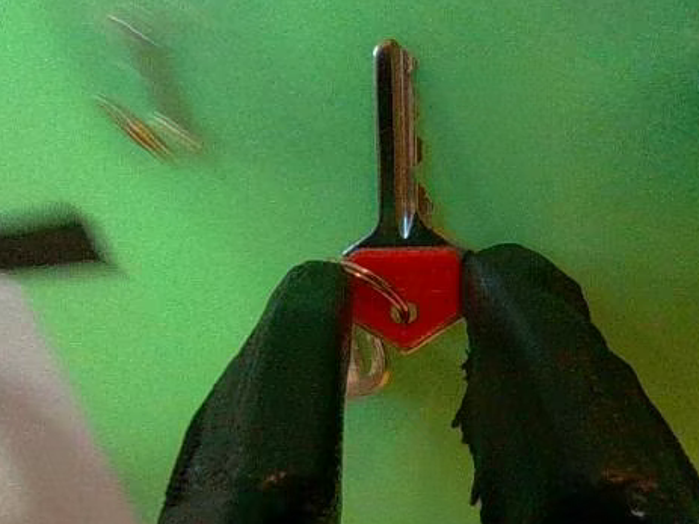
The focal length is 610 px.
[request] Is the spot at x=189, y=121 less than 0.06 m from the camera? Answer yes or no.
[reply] no
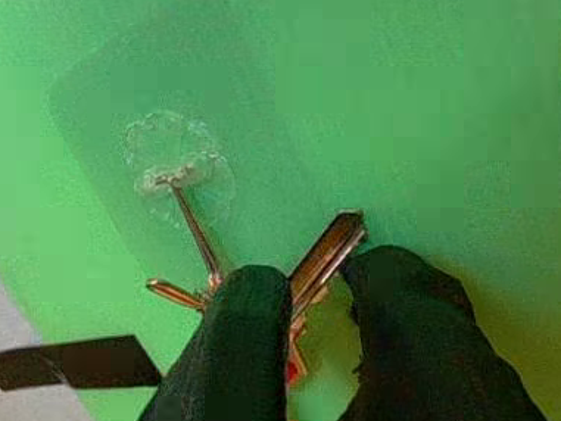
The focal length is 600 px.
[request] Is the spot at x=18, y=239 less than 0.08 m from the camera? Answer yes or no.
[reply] no
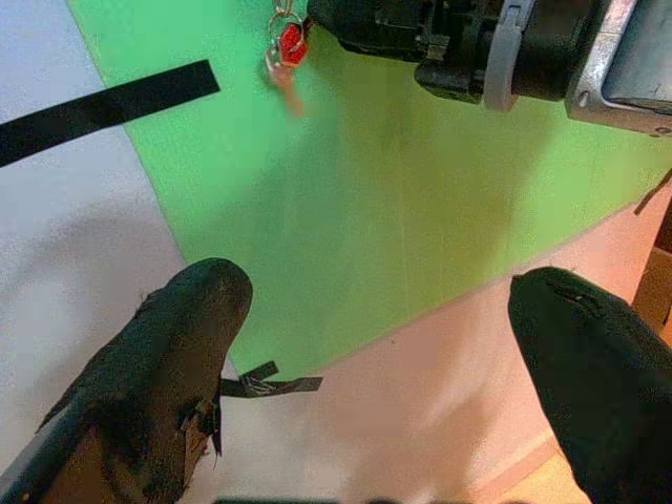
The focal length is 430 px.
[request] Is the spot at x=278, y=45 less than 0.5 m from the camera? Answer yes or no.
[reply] yes
